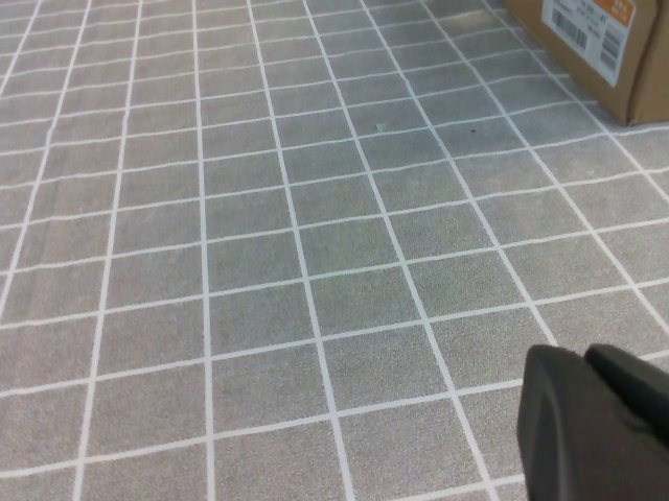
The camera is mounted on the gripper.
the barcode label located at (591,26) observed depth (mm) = 401
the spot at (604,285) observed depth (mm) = 301
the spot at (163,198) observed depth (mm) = 379
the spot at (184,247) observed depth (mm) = 346
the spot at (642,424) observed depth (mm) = 82
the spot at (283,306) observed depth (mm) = 308
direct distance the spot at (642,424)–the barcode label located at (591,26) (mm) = 382
